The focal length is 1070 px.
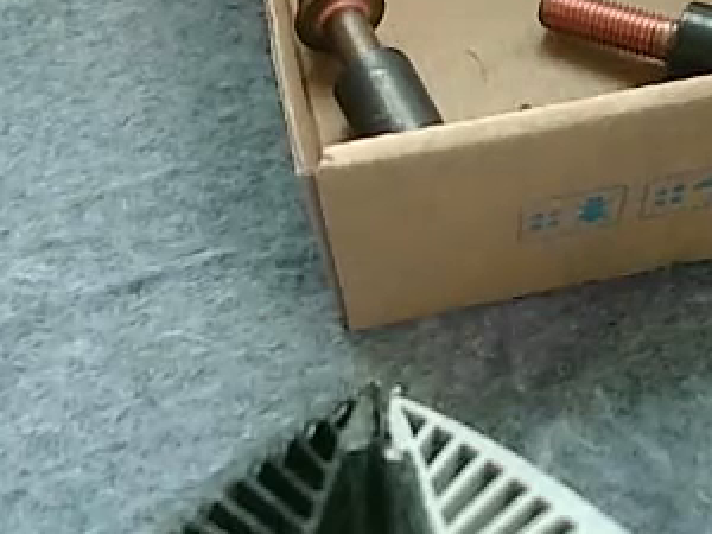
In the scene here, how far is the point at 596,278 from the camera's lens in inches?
8.16

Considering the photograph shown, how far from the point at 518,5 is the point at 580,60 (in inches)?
0.86

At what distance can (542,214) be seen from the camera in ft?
0.603

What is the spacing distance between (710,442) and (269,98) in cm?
12.2

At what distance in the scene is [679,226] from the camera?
0.640 ft

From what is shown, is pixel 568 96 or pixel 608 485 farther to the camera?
pixel 568 96

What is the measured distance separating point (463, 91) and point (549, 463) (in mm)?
88

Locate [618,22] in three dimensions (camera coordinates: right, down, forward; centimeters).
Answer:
(5.6, -5.3, 22.6)

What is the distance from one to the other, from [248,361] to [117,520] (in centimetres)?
3.7

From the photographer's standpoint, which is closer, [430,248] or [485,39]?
[430,248]

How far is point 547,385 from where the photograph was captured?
19.8 cm

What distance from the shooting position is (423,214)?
0.179 m

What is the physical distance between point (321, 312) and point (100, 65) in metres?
0.088

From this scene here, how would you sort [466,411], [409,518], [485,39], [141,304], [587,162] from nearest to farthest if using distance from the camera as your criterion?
[409,518] < [587,162] < [466,411] < [141,304] < [485,39]

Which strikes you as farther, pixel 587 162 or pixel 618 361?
pixel 618 361

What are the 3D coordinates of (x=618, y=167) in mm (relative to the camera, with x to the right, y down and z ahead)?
(44, -17, 176)

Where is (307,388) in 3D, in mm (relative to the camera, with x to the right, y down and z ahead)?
(-9, 23, 205)

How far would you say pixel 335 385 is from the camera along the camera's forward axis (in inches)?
8.03

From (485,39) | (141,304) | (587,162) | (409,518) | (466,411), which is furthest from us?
(485,39)

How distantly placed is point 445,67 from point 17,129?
9.7cm

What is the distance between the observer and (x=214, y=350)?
212mm

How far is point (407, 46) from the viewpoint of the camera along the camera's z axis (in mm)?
244

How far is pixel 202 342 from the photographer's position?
0.698 feet
